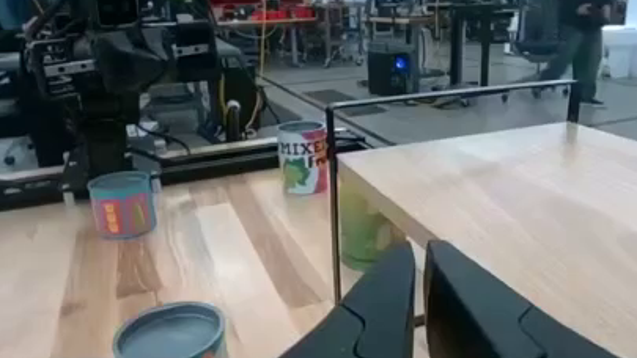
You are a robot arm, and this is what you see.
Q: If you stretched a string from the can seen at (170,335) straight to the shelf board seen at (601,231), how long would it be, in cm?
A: Around 24.7 centimeters
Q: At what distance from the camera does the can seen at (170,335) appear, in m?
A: Around 0.318 meters
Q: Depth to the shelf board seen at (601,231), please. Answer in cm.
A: Around 20.6 centimeters
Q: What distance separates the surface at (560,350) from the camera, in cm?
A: Around 5.9 centimeters
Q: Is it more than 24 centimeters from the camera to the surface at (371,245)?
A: Yes
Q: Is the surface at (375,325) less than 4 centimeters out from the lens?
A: No
